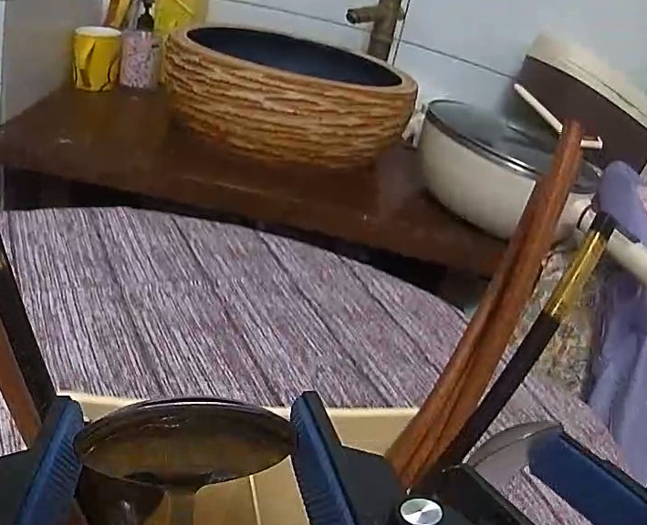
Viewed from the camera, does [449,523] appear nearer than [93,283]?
Yes

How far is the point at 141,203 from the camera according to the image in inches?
27.61

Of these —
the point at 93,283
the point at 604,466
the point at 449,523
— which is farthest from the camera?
the point at 93,283

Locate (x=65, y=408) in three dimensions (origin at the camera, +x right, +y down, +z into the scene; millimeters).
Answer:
(-51, 30, 101)

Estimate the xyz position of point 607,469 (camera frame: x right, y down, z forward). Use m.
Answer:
(0.088, 0.059, 0.144)

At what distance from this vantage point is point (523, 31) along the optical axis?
1.021 metres

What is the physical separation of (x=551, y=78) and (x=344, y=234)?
495mm

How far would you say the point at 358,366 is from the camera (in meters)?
0.451

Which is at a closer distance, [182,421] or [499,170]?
[182,421]

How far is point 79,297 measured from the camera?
0.415m

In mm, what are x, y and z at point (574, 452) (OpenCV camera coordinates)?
(80, 56, 153)

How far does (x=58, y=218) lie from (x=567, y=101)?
79.6 centimetres

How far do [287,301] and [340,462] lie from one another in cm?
40.6

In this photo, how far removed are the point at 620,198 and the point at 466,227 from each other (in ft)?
0.806

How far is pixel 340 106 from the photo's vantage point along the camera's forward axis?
67.4 centimetres

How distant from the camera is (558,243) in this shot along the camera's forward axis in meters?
0.776

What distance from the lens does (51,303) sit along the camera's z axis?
0.398 metres

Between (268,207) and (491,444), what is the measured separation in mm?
560

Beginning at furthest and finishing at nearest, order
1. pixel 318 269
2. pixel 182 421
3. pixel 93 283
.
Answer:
pixel 318 269 → pixel 93 283 → pixel 182 421

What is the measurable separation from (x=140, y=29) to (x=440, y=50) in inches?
22.58

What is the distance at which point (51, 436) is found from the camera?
9.2 cm

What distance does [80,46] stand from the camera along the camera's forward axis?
0.840 meters

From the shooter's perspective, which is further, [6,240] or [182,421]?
[6,240]
